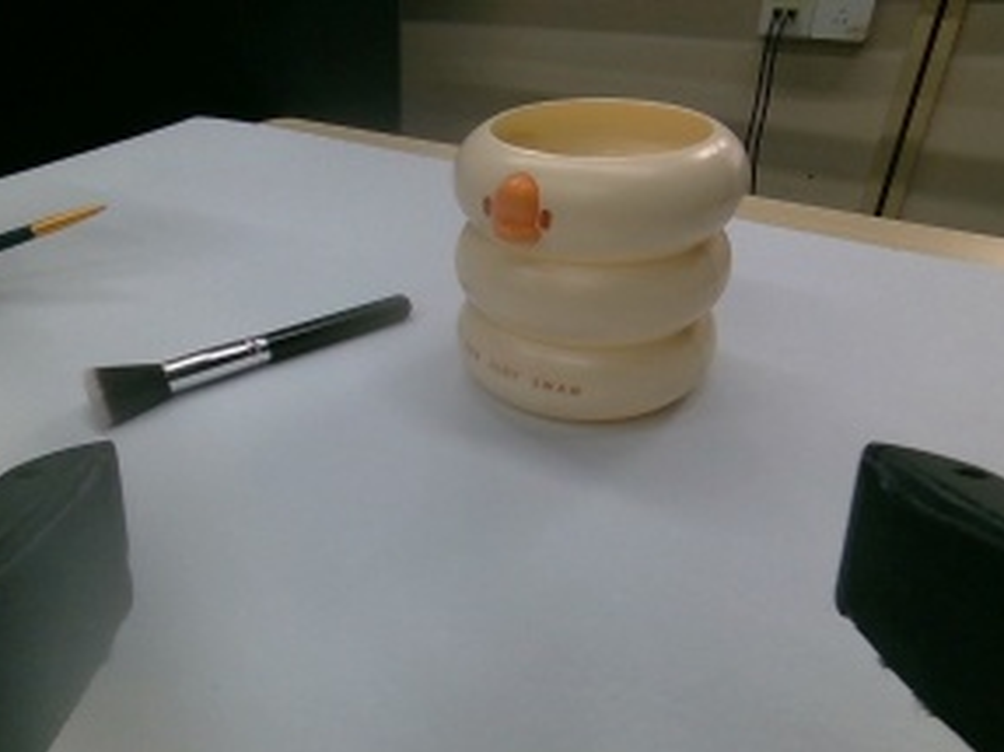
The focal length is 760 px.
**Question:** If the image is turned a quarter turn clockwise, does the cup at (599,253) end up higher or lower than the makeup brush at (246,355)?
**Answer:** Lower.

**Question:** To set a cup down right next to the makeup brush at (246,355), which side of the image should it go on, left or right?
**Answer:** Left.

